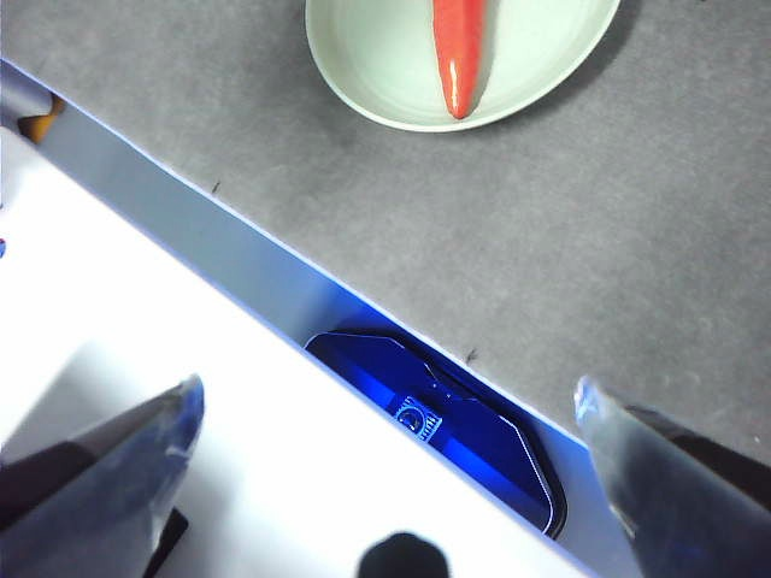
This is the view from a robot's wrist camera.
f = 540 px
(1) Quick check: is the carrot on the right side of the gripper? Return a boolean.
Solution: True
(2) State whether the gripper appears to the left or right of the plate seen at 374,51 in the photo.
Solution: right
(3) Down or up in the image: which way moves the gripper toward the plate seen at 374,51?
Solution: up
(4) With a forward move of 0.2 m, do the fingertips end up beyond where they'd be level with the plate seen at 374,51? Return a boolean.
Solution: False
